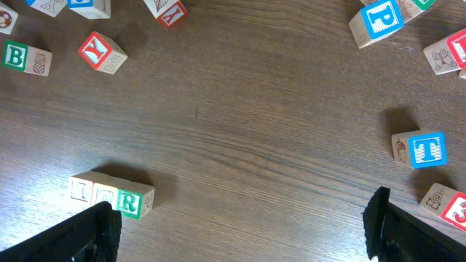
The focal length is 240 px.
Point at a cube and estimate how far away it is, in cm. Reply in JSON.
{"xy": [28, 59], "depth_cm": 26.6}
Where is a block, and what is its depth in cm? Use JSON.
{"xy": [100, 52], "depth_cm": 24.9}
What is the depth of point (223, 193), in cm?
27.5
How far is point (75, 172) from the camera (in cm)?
29.7
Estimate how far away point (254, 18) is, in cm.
25.7
